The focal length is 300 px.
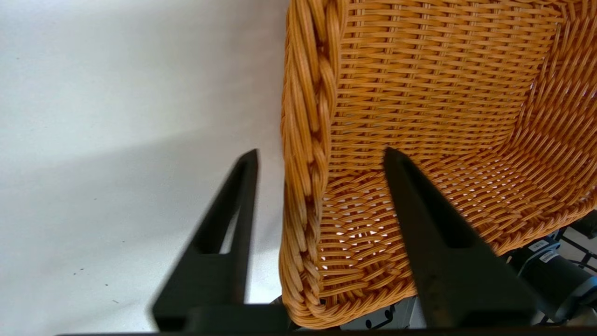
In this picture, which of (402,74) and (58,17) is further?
(402,74)

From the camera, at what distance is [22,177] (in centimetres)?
14.0

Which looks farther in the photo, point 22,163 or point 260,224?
point 260,224

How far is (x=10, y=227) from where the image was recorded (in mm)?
147

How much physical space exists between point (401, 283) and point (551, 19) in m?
0.221

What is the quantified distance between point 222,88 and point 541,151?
0.256m

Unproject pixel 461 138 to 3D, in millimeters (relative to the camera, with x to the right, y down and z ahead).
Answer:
(129, -27, 243)

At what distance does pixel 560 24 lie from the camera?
22.1 centimetres

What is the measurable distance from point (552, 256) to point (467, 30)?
0.471 metres

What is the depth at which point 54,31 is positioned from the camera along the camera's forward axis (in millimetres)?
121

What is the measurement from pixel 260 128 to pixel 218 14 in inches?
2.50

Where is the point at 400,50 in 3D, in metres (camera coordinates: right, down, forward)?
(0.059, -0.074, 0.183)

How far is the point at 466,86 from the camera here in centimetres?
21.8

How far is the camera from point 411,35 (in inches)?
7.15

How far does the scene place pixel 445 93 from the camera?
215mm

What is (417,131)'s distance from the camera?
221mm

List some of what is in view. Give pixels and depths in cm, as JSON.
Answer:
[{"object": "white table", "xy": [117, 140], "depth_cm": 15.0}]
